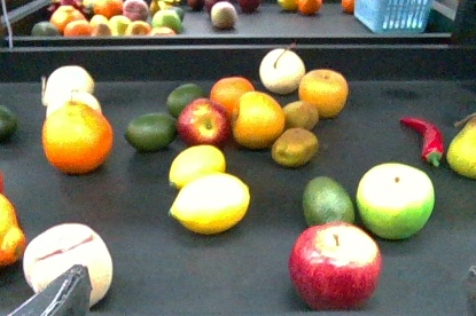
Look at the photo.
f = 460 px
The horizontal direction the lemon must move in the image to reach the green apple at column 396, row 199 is right.
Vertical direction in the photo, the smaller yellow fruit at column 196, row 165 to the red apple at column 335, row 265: down.
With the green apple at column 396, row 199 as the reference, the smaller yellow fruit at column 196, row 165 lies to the left in the picture.
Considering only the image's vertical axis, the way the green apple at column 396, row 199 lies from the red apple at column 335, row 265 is up.
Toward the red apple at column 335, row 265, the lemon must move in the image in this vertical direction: down.
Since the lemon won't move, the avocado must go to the left in the image to meet it.
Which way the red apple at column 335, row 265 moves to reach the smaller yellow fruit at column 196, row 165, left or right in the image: left.
